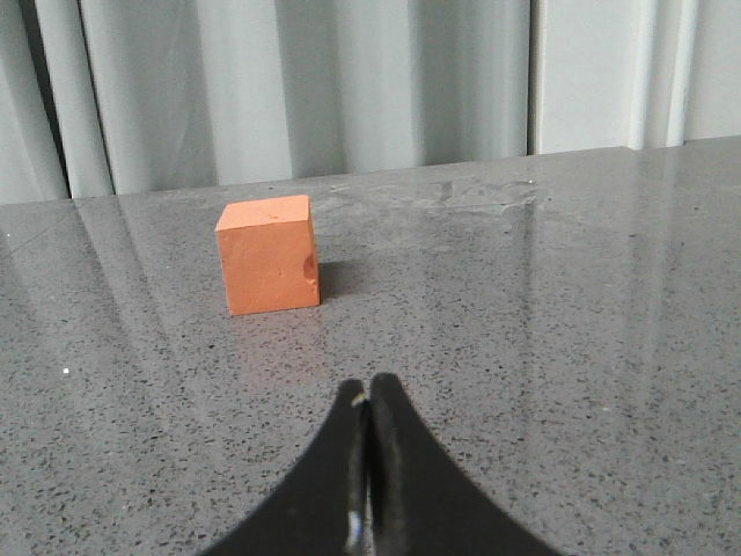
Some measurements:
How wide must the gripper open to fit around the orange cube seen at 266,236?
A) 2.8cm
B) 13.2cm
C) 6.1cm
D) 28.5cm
C

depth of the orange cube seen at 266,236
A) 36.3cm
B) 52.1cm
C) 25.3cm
A

